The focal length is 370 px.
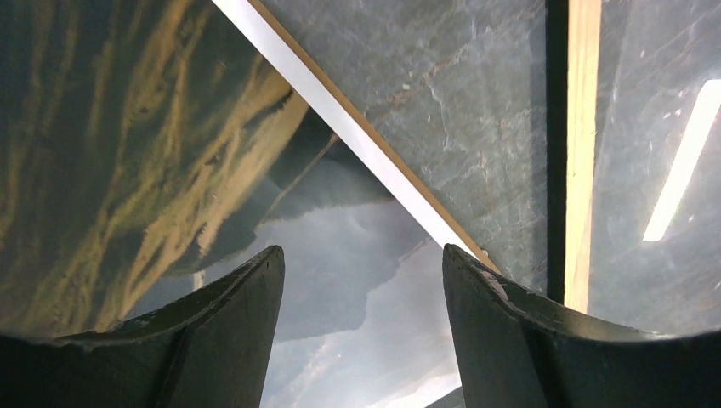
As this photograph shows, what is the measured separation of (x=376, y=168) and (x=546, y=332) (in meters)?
0.16

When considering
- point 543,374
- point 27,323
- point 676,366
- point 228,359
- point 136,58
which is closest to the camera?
point 676,366

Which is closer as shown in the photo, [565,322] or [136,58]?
[565,322]

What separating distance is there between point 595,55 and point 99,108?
0.27 metres

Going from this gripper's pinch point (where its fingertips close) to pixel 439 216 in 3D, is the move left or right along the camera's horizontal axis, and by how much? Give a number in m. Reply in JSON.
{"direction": "right", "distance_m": 0.046}

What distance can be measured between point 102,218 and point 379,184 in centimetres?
17.1

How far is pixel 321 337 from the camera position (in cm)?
26.2

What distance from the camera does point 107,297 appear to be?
24.8cm

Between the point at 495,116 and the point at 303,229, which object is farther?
the point at 303,229

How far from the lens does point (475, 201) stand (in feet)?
0.74

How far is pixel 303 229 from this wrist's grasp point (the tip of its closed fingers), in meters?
0.09

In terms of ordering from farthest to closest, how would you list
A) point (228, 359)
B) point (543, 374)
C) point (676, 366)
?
point (228, 359) > point (543, 374) > point (676, 366)

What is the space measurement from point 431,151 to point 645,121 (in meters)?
0.12

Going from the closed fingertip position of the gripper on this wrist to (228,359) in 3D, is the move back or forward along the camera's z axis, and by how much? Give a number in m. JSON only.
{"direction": "back", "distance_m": 0.062}

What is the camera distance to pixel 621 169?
0.722 feet

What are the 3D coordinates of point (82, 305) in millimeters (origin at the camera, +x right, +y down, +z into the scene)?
(-195, 69, 251)

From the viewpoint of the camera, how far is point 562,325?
0.07 m

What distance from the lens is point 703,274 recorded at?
252mm

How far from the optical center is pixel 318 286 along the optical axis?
245mm

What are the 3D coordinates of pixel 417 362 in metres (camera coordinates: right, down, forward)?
(0.038, 0.118, 0.274)

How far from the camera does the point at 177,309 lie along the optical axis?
0.08 metres

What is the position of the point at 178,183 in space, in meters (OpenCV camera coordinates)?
(-0.111, -0.013, 0.215)

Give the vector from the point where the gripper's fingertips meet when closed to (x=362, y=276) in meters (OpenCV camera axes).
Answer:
(-0.001, 0.029, 0.094)

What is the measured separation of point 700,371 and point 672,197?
248mm

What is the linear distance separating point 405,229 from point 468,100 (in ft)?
0.28

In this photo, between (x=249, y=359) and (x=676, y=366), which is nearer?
(x=676, y=366)

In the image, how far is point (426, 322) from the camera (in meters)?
0.26
